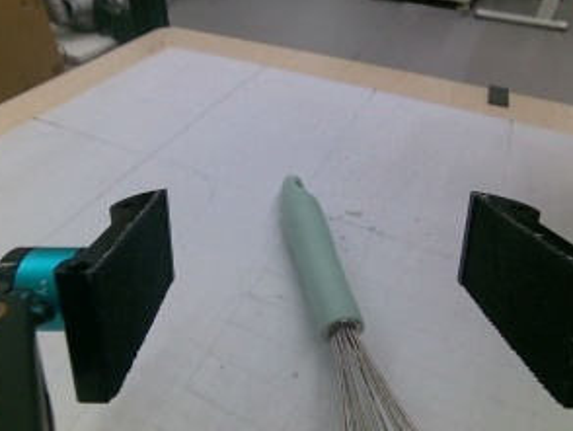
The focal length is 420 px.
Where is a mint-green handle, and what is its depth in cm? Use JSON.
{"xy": [334, 307], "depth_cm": 19.5}
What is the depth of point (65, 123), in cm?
36.6
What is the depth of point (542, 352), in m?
0.07
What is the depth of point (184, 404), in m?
0.18
